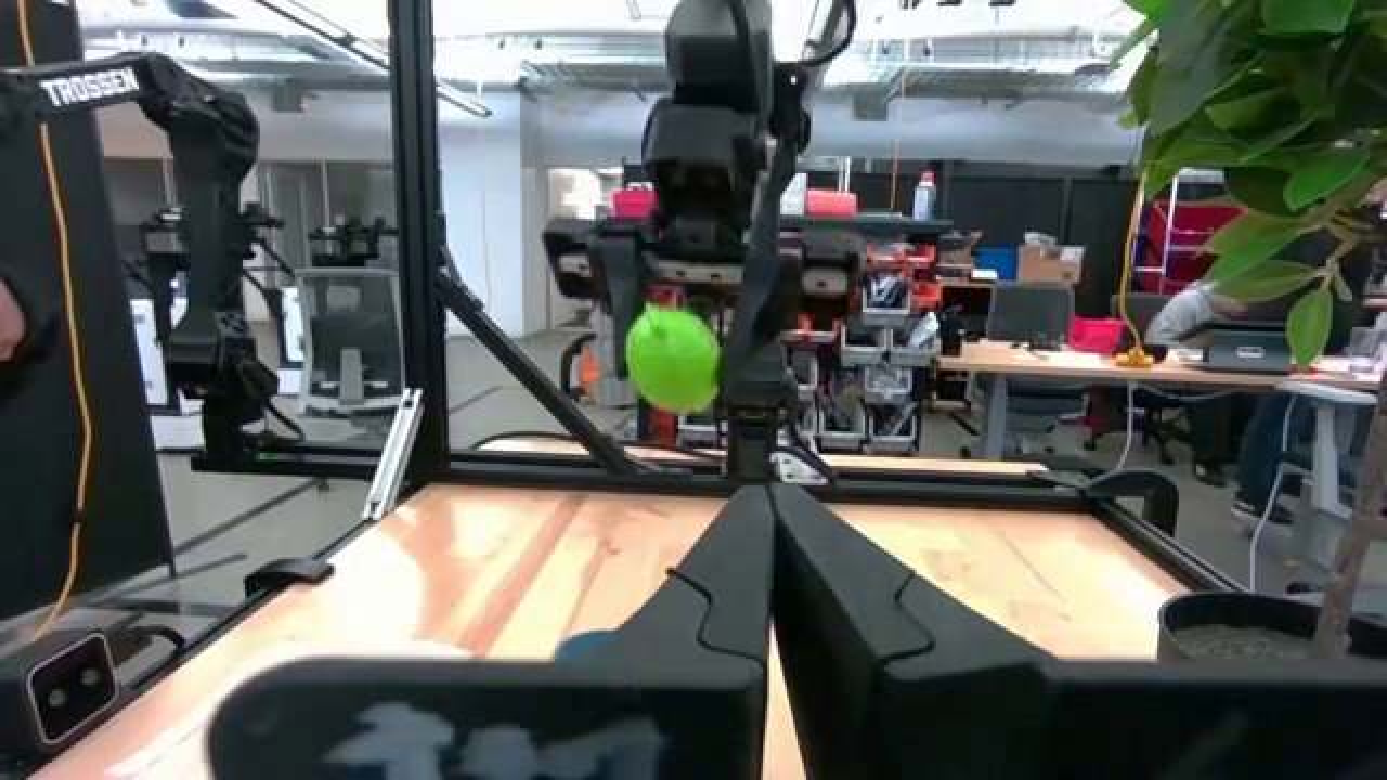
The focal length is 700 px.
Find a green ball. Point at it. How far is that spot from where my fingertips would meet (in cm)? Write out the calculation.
Where the fingertips would meet: pixel (765, 514), depth ≈ 10.9 cm
Green ball: pixel (672, 343), depth ≈ 34.6 cm
Forward = object depth − fingertip depth = 34.6 − 10.9 = 23.7 cm
Right of the fingertips ≈ -2.3 cm
Down from the fingertips ≈ -4.4 cm
Straight-line distance = √(forward² + right² + down²) = √(23.7² + (-2.3)² + (-4.4)²) = 24.2 cm
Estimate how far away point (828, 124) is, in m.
4.560
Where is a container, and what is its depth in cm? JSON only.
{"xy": [993, 258], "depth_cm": 395.4}
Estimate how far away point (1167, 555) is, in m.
0.616
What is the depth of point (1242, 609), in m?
0.360
